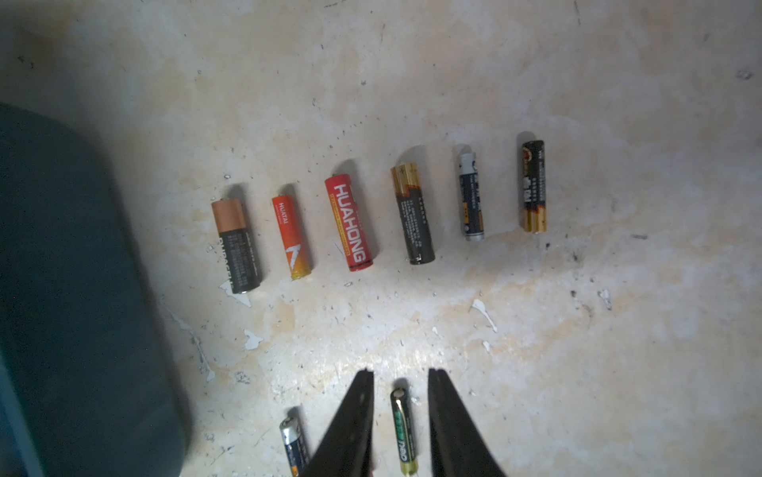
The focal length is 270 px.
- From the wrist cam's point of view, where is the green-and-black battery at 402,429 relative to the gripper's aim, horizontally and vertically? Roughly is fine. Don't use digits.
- zero centimetres to the right, seven centimetres down
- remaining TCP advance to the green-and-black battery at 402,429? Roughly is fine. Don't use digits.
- three centimetres
